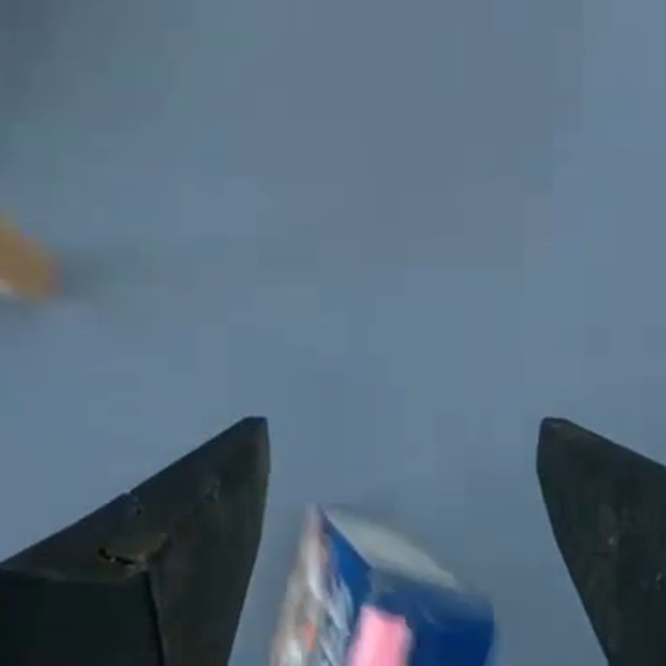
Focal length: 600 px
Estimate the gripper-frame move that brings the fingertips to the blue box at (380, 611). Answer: Left 0.2 cm, down 7.4 cm and forward 3.5 cm.
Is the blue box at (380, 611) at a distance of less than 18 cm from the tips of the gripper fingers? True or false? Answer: True.
